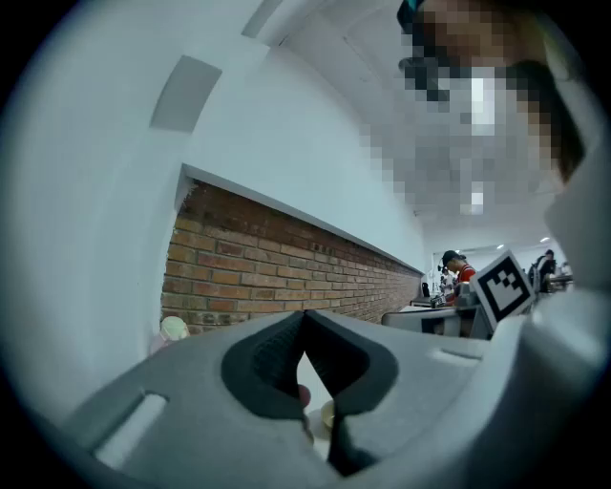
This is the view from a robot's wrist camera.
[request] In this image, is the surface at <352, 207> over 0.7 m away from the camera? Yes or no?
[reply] Yes
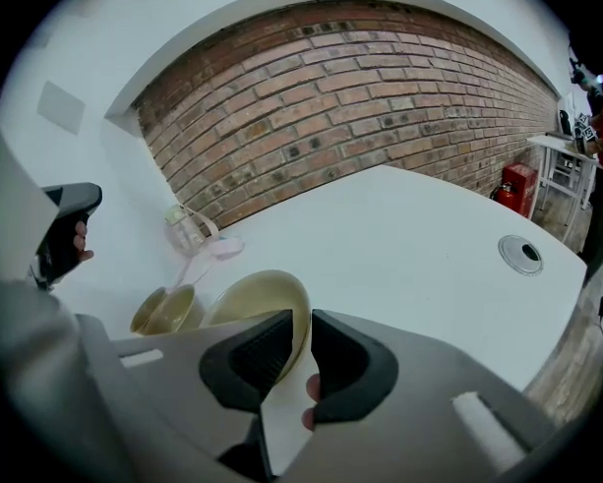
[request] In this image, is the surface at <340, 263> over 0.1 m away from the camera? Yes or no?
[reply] Yes
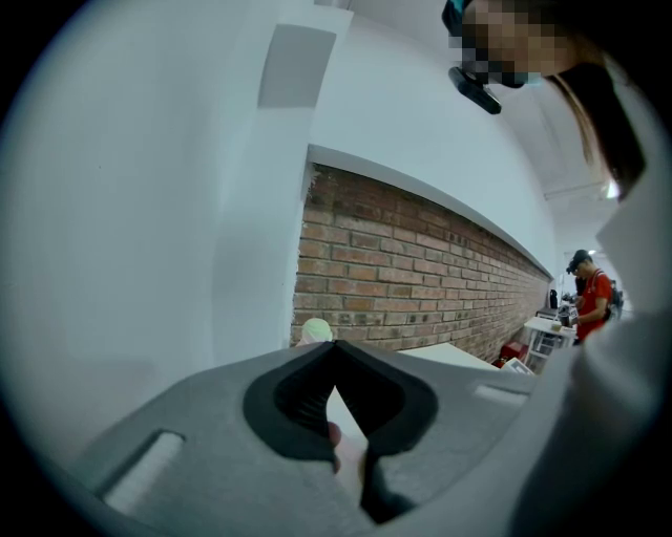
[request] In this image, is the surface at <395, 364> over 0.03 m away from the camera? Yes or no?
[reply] Yes
